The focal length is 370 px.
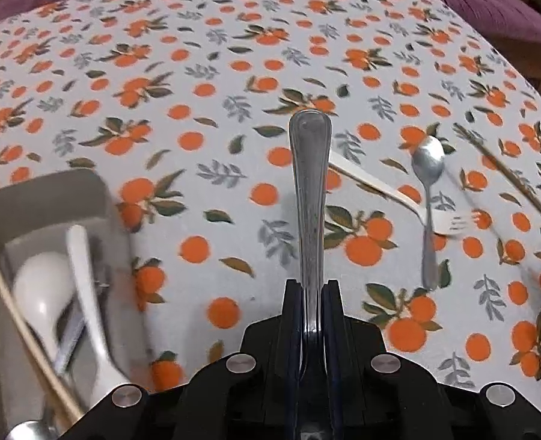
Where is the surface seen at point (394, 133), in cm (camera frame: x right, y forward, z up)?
(11.4, 32.3, 8.0)

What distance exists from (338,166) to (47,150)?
263 millimetres

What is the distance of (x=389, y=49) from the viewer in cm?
40.5

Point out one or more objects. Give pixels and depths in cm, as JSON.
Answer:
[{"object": "steel fork", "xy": [311, 212], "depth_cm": 14.2}]

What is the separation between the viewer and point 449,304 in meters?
0.234

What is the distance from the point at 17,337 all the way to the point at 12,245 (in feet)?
0.241

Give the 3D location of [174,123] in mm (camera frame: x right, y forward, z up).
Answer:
(-87, 315, 84)

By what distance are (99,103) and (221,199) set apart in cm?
17.5

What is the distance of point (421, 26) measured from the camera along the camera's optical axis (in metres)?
0.453

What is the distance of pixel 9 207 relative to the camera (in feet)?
0.712

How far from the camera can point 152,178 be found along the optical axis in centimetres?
28.2

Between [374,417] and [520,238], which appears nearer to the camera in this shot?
[374,417]

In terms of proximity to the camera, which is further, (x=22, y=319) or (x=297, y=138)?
(x=22, y=319)

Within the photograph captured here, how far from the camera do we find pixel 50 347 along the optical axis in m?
0.191

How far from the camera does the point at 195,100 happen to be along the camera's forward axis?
0.333m

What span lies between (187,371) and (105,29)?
0.429 meters

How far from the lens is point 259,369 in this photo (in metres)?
0.081

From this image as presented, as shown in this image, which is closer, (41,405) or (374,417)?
(374,417)
